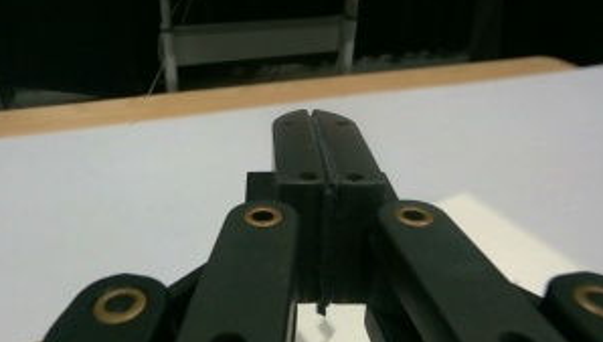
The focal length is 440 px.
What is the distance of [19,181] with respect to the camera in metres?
0.29

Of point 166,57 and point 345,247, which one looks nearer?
point 345,247

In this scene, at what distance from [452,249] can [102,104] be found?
44.4 centimetres

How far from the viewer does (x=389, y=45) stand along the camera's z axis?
2.61 metres

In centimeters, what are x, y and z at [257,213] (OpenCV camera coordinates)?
(-0.8, 0.8, 8.1)

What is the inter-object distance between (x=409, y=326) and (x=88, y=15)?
77.16 inches

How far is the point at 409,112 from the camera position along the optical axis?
0.43 metres

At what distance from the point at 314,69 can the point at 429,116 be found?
190.9 cm

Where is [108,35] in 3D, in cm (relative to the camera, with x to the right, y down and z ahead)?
(-79.6, -55.9, 176.1)

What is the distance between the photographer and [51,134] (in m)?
0.35

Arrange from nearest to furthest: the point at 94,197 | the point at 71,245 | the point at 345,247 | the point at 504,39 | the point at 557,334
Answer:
1. the point at 557,334
2. the point at 345,247
3. the point at 71,245
4. the point at 94,197
5. the point at 504,39

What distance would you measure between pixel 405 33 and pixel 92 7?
1709 millimetres

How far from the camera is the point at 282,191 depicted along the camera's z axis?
0.09 meters

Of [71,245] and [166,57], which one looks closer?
[71,245]

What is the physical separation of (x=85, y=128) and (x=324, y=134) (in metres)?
0.35

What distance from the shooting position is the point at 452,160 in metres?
0.36

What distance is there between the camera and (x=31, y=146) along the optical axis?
0.33m

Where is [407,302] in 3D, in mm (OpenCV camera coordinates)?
(16, 20, 68)

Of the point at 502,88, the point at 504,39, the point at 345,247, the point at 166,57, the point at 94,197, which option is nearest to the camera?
the point at 345,247

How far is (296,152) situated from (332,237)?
2.2cm

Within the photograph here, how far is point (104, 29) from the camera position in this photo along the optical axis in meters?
1.75

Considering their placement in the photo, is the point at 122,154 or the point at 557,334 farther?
the point at 122,154

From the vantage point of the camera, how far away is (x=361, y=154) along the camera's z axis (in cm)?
9.9
